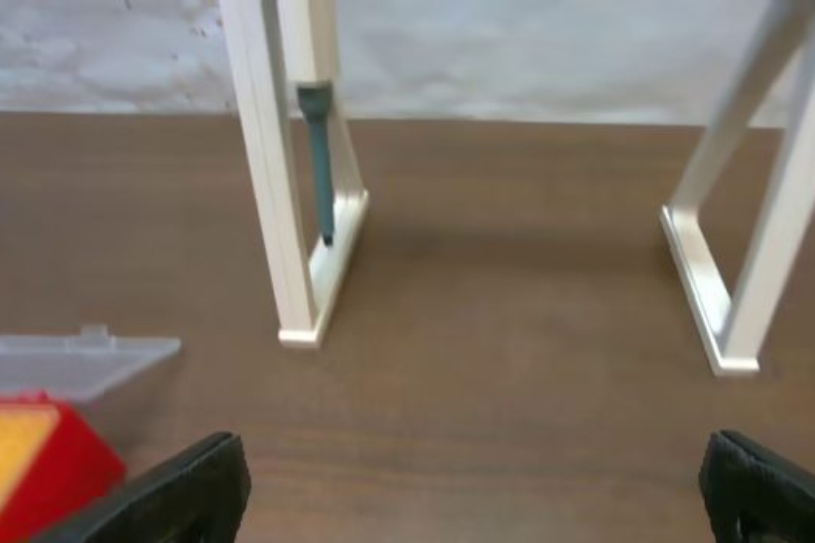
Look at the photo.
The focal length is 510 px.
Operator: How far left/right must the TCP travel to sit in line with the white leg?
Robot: 4.2 in left
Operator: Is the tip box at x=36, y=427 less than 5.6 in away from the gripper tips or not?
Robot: Nope
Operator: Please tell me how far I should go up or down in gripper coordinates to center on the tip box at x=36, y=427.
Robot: 3.7 in down
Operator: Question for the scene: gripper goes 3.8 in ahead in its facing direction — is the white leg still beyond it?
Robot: Yep
